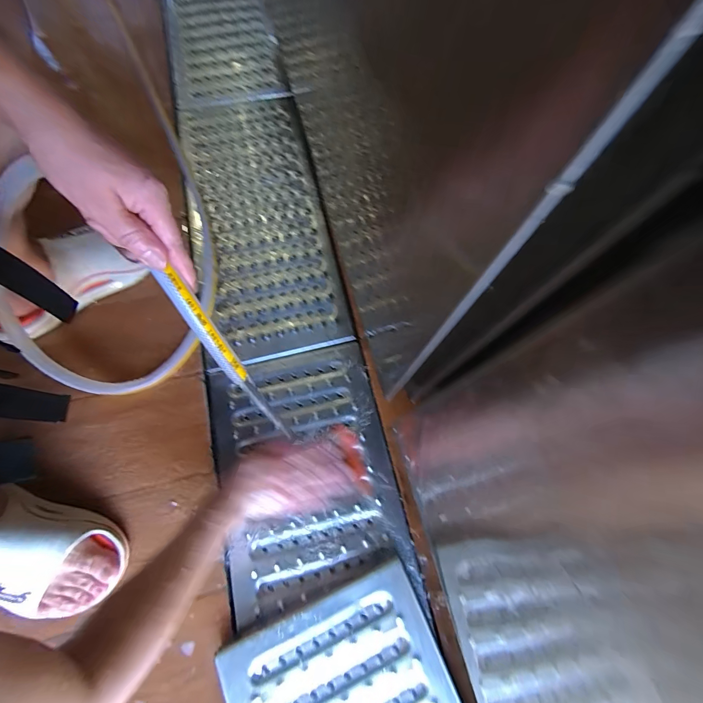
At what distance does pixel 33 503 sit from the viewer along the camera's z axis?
0.434 metres

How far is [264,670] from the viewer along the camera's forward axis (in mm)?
389

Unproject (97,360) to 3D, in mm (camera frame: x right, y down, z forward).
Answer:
(-401, 14, 522)

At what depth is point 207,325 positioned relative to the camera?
0.301 meters

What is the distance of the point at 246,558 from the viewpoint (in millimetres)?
450

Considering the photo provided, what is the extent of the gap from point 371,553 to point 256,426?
0.243 meters

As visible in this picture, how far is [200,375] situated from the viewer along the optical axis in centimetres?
52.4

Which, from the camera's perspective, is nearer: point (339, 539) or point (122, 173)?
point (122, 173)

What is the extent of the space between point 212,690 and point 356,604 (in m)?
0.203

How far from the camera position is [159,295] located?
1.819 ft

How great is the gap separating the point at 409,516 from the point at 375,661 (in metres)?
0.165

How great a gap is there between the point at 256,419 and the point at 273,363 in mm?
92

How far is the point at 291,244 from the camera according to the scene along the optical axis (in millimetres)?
602

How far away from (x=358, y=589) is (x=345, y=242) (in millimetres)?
534

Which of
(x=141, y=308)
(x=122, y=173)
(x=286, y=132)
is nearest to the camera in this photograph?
(x=122, y=173)

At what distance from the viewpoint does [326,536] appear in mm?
461

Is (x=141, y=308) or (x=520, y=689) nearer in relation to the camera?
(x=520, y=689)

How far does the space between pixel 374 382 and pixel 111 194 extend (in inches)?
15.56

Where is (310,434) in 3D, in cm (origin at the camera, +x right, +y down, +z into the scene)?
(-6.1, 12.5, 50.0)

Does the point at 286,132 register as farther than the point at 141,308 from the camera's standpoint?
Yes

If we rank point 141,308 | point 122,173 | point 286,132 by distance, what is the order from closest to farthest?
1. point 122,173
2. point 141,308
3. point 286,132

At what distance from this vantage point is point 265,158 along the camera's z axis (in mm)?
656

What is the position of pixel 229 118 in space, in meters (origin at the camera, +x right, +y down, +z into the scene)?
(-0.250, -0.478, 0.678)
